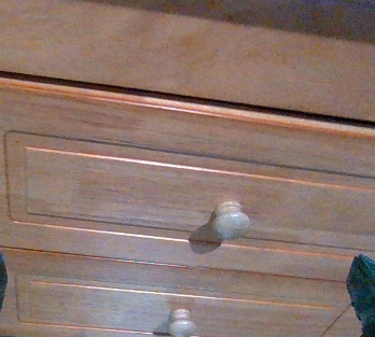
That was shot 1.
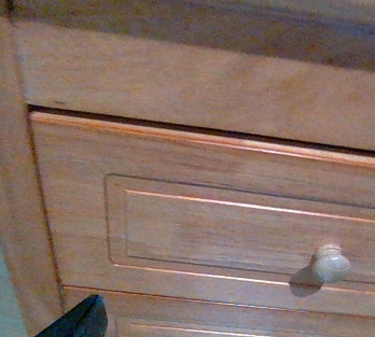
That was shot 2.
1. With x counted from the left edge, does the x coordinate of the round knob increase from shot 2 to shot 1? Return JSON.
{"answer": "no"}
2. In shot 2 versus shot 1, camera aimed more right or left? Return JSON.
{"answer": "left"}
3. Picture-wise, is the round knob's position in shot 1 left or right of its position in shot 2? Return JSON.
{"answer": "left"}
